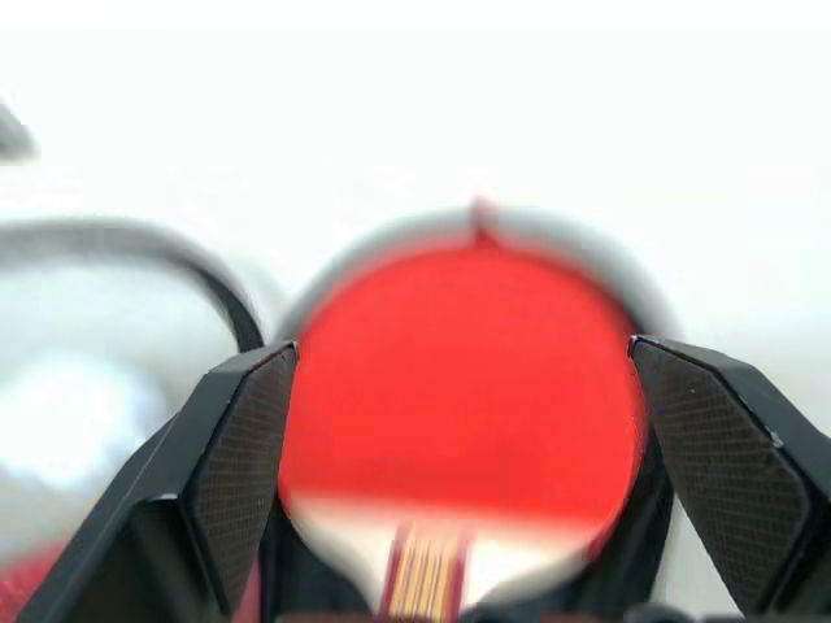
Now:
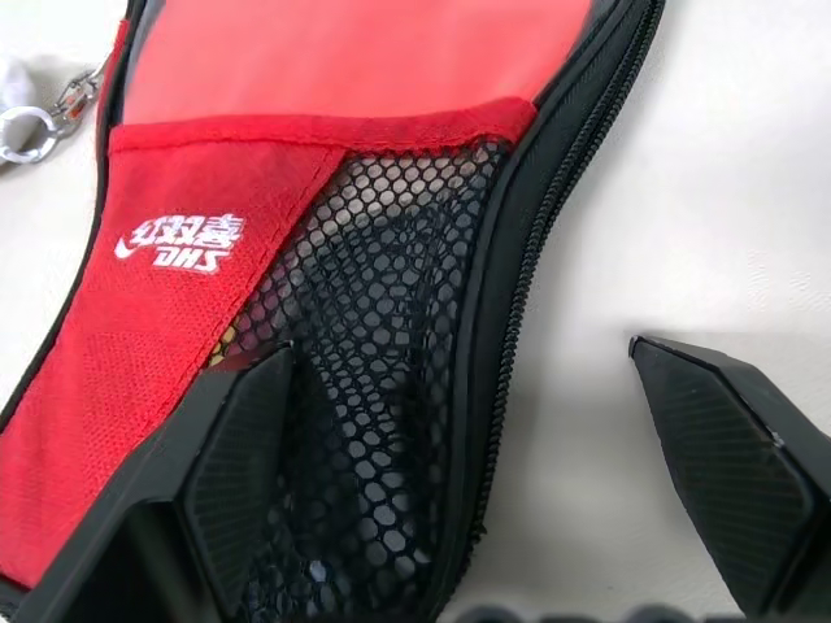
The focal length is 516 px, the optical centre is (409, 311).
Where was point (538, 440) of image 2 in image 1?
out of view
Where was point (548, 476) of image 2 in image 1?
out of view
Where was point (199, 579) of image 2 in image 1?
on the gripper
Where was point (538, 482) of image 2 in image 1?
out of view
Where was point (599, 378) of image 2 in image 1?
out of view
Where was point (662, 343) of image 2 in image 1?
on the gripper
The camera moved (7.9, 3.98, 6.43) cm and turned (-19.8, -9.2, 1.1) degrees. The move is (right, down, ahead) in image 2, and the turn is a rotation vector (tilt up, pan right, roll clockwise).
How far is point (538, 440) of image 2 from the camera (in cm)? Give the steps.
Match in image 1: out of view, so can't triangulate
Depth by eye ≈ 10.2 cm
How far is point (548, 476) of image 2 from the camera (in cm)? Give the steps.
Match in image 1: out of view, so can't triangulate
Depth by eye ≈ 9.9 cm
